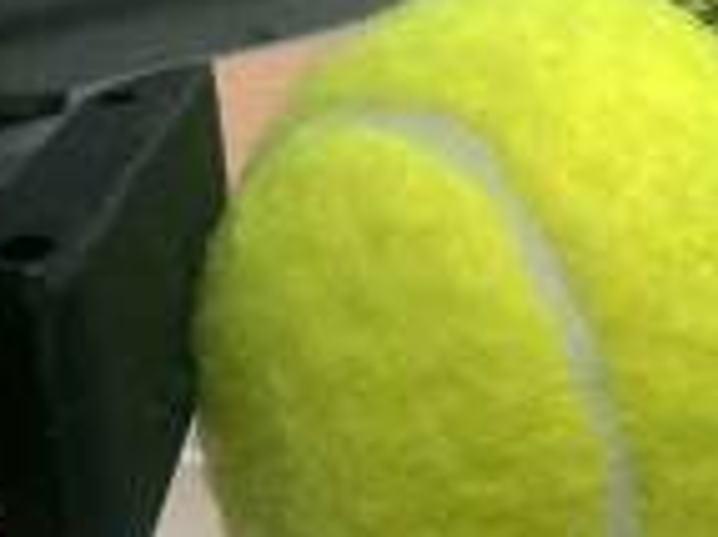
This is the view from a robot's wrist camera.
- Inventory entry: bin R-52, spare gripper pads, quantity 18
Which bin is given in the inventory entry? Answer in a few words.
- Bin R-52
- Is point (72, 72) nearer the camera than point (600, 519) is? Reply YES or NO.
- NO
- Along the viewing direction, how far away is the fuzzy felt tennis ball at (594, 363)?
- Approx. 7.7 cm
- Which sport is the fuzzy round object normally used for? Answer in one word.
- Tennis
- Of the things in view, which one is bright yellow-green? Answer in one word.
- Ball
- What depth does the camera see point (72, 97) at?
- Approx. 139.0 cm
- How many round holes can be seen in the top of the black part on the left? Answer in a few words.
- Two holes
